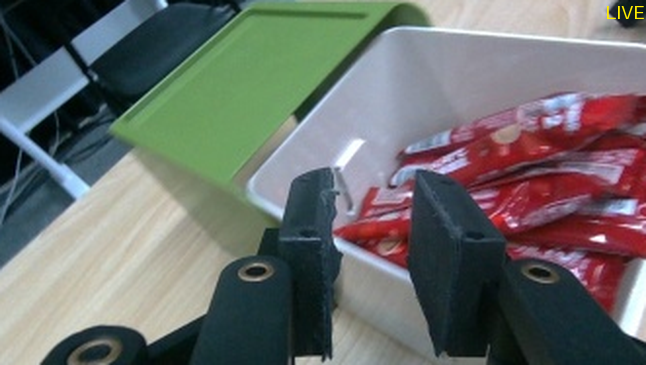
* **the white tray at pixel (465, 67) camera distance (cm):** 22.1
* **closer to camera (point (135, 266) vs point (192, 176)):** point (192, 176)
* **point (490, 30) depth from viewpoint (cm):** 39.9
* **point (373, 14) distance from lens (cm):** 22.7
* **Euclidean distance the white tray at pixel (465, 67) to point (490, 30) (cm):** 21.4
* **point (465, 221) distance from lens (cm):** 7.8
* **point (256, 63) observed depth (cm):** 25.0
